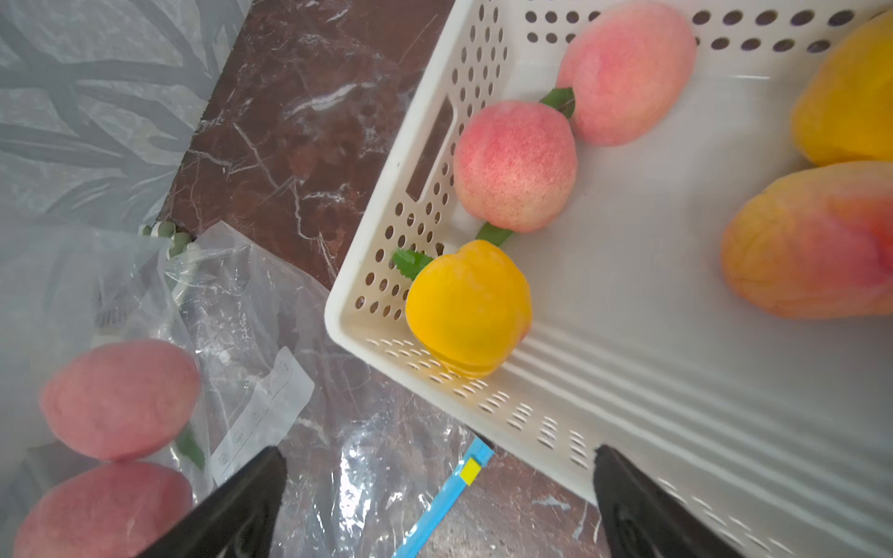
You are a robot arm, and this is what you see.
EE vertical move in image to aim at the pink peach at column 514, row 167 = up
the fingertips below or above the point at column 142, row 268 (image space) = below
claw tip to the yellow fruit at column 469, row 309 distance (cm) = 8.0
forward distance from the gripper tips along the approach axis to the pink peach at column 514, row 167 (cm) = 11.7
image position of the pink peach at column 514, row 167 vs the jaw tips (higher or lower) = higher
